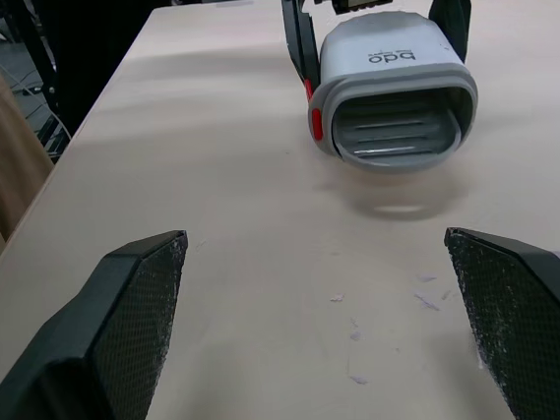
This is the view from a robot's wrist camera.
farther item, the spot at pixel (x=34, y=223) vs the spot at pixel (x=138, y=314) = The spot at pixel (x=34, y=223).
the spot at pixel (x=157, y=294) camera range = 8.0 cm.
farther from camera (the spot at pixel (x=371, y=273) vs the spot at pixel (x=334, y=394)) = The spot at pixel (x=371, y=273).
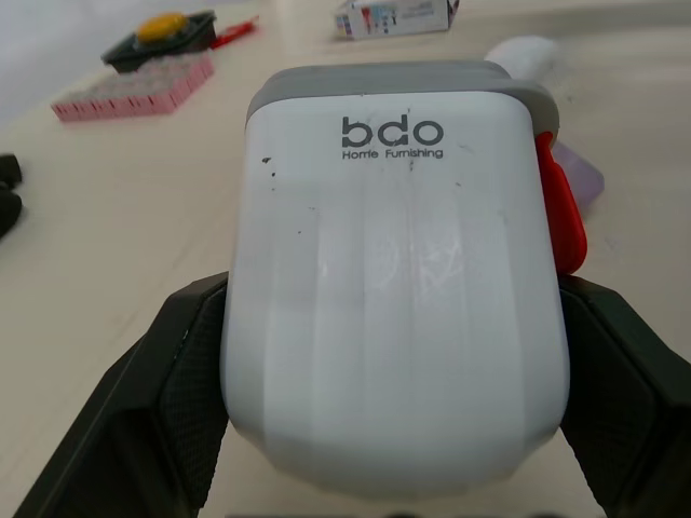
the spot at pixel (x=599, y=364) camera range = 6.7 cm.
